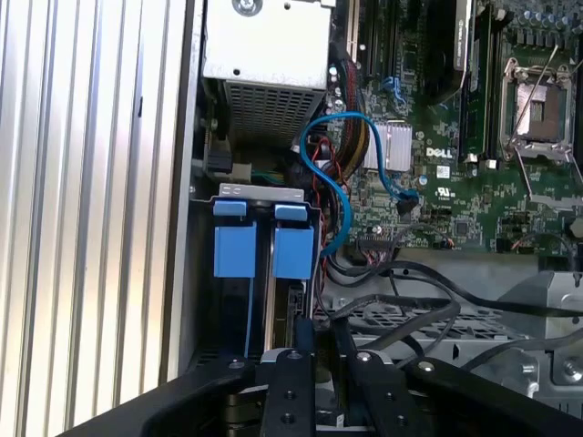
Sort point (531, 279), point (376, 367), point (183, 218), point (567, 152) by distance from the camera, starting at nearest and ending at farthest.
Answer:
point (376, 367), point (183, 218), point (531, 279), point (567, 152)

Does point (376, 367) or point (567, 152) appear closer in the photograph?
point (376, 367)

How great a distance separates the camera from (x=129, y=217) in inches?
12.71

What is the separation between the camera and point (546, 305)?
269 millimetres

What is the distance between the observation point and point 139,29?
12.86 inches

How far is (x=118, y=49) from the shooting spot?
32.3 centimetres

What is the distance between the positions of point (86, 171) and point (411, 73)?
31.1 centimetres

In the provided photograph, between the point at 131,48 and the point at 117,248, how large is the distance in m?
0.18

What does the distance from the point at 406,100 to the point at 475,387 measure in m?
0.30

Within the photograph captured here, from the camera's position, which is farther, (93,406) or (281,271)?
(93,406)

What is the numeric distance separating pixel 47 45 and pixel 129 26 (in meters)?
0.07

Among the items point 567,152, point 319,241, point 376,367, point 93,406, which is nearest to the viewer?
point 376,367

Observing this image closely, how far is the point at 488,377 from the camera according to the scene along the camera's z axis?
0.24m

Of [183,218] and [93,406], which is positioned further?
[93,406]

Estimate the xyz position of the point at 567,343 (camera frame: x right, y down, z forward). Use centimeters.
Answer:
(17.9, 7.8, 23.1)

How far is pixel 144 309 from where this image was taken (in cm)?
32.2

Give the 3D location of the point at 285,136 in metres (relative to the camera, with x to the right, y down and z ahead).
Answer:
(-0.004, -0.067, 0.278)

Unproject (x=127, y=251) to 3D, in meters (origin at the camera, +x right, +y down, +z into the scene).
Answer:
(-0.146, 0.025, 0.322)

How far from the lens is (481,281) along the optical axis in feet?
1.20

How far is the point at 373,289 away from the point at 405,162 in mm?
124

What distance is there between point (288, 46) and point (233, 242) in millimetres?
103

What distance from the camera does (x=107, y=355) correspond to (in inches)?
12.47

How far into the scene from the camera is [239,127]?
0.26m
